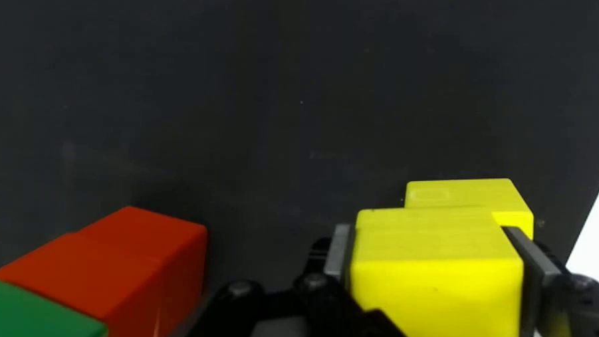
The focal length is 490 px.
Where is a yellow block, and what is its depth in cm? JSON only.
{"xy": [435, 260], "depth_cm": 14.3}
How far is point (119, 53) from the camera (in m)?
0.256
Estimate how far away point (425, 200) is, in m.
0.216
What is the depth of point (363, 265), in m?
0.145
